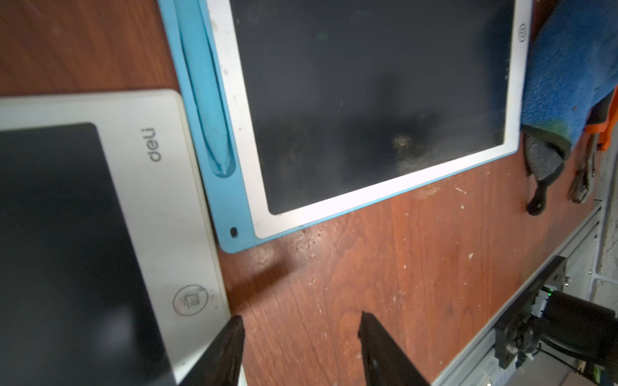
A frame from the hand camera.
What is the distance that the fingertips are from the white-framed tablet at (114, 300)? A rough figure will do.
Approximately 7 centimeters.

